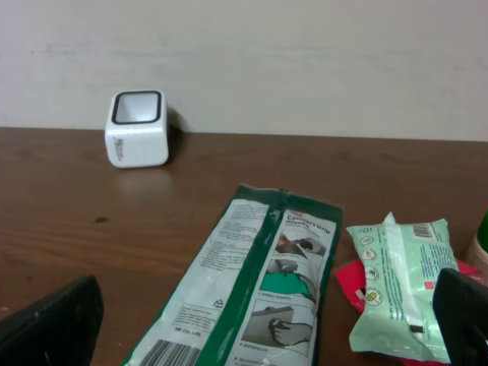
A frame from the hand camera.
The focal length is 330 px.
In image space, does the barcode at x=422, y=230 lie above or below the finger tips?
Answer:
above
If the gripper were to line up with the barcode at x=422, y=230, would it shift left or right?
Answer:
right
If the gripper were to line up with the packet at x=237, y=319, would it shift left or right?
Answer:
left
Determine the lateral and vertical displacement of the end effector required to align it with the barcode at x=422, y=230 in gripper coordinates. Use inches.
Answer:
right 5 in, down 3 in
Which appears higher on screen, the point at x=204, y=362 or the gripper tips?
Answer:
the gripper tips
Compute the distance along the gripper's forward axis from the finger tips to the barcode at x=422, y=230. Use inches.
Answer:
6 in
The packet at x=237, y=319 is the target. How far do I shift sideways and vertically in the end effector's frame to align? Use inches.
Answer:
left 1 in, down 5 in
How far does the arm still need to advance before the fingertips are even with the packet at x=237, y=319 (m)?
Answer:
0.12 m
